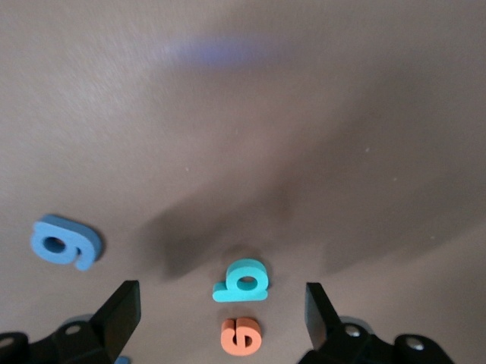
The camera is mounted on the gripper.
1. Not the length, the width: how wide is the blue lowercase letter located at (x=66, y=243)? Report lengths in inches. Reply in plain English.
Best guess: 1.4 inches.
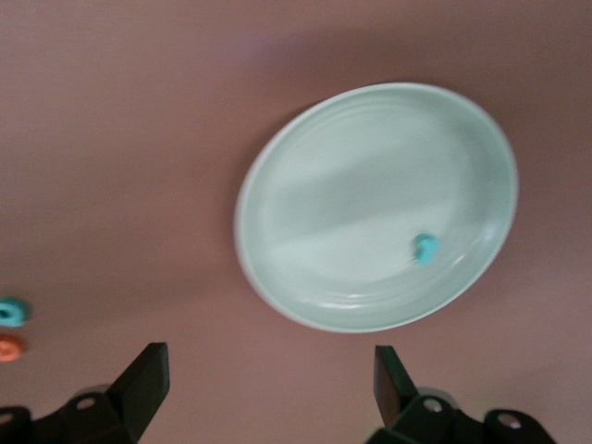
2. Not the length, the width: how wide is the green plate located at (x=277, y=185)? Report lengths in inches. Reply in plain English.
Best guess: 7.7 inches.
